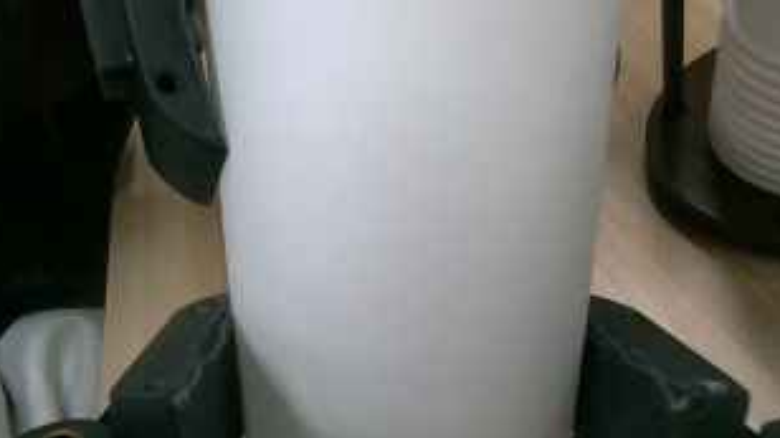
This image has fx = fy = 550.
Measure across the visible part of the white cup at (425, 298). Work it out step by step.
True size ≈ 5.1 cm
Edge pixels: (234, 298), (586, 298)
Size in pixels = 586 - 234 = 352 px
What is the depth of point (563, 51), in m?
0.065
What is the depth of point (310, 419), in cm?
7.9
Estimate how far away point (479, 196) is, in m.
0.067
